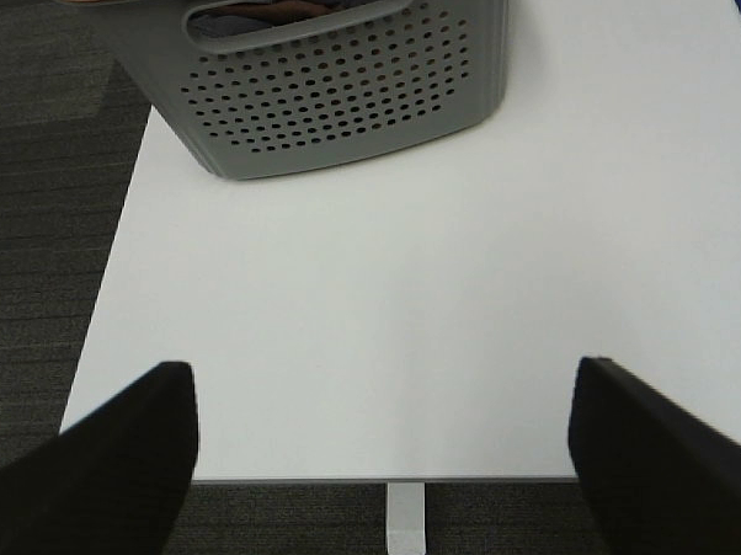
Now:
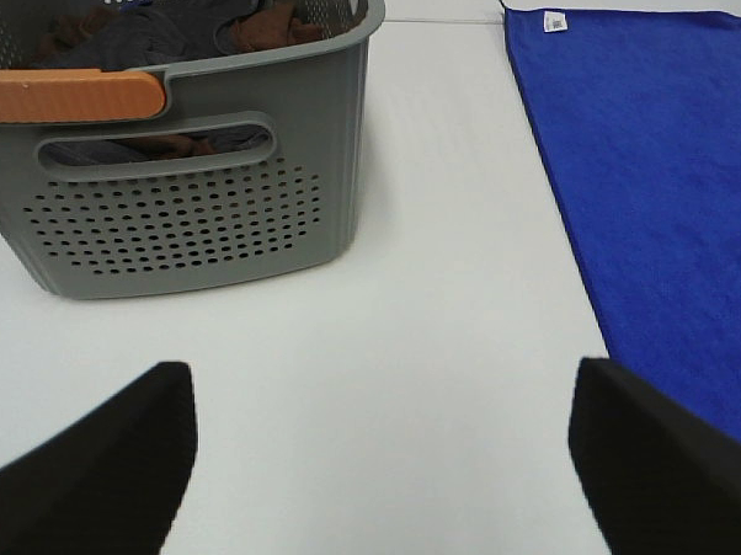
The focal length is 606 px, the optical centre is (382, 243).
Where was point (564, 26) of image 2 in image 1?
out of view
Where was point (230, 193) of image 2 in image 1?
[374, 52]
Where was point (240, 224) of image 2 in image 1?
[386, 87]
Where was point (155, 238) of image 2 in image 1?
[305, 109]
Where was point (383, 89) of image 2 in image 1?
out of view
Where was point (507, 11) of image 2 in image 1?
out of view
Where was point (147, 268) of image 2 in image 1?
[300, 143]
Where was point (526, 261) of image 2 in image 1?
[712, 101]
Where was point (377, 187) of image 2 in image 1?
[527, 37]
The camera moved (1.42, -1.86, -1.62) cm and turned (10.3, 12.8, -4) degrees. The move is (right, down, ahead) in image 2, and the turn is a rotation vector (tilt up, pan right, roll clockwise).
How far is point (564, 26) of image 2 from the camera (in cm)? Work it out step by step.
Match in image 1: out of view, so can't triangulate
Depth by eye ≈ 70.9 cm
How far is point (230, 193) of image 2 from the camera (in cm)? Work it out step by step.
Match in image 1: (374, 52)
Lens distortion: small
Corrected for the turn = (374, 52) rotated by (-10.3, -12.8, 4) degrees = (248, 159)
Disparity in y = 159 - 193 = -34 px
Pixels from centre = 159 - 243 = -84 px
Depth = (focal length × move down - pixels from centre × move ahead) / disparity = (606 × (-1.86) - (-84) × (-1.62)) / (-34) = (-1127.16 - 136.08) / (-34) = -1263.24 / (-34) = 37.2 cm
